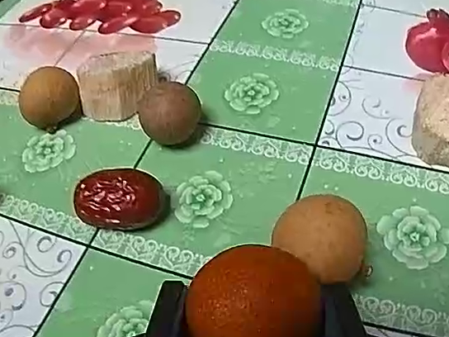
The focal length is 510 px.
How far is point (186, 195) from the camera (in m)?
0.163
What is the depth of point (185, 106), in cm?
16.9
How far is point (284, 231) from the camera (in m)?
0.133
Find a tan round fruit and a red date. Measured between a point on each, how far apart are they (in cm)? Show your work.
Tan round fruit: pixel (319, 237), depth ~ 12.8 cm
Red date: pixel (120, 199), depth ~ 15.0 cm
Difference across the image ~ 5.7 cm
Depth difference = 15.0 - 12.8 = 2.2 cm
Total distance = sqrt(difference across the image**2 + depth difference**2) = sqrt(5.7**2 + 2.2**2) = 6.1 cm
